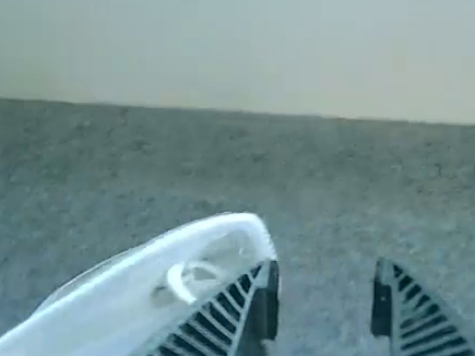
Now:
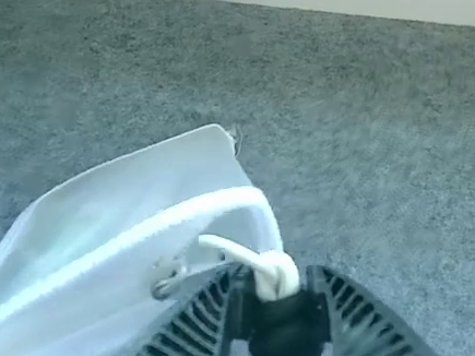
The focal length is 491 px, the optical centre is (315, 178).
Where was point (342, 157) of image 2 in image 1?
[343, 239]
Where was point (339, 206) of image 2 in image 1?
[343, 282]
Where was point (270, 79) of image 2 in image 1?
[272, 173]
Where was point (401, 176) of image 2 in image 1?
[401, 254]
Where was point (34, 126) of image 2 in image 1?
[53, 220]
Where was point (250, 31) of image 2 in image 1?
[255, 134]
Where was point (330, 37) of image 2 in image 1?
[326, 137]
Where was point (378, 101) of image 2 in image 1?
[374, 188]
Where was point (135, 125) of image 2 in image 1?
[148, 216]
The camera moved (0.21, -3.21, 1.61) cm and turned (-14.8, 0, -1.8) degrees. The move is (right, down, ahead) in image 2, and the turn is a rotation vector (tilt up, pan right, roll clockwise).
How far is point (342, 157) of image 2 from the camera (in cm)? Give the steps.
In image 1: (343, 239)
Lens distortion: small
Without the rotation = (343, 239) rotated by (14.8, 0, 1.8) degrees = (343, 112)
Shift in y = 112 - 157 = -45 px
Pixels from centre = 112 - 178 = -66 px
Depth = (focal length * move down - pixels from centre * move ahead) / shift = (491 * (-3.21) - (-66) * 1.61) / (-45) = (-1576.11 - (-106.26)) / (-45) = -1469.85 / (-45) = 32.7 cm
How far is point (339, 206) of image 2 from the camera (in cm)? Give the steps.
In image 1: (343, 282)
Lens distortion: small
Without the rotation = (343, 282) rotated by (14.8, 0, 1.8) degrees = (341, 154)
Shift in y = 154 - 206 = -52 px
Pixels from centre = 154 - 178 = -24 px
Depth = (focal length * move down - pixels from centre * move ahead) / shift = (491 * (-3.21) - (-24) * 1.61) / (-52) = (-1576.11 - (-38.64)) / (-52) = -1537.47 / (-52) = 29.6 cm
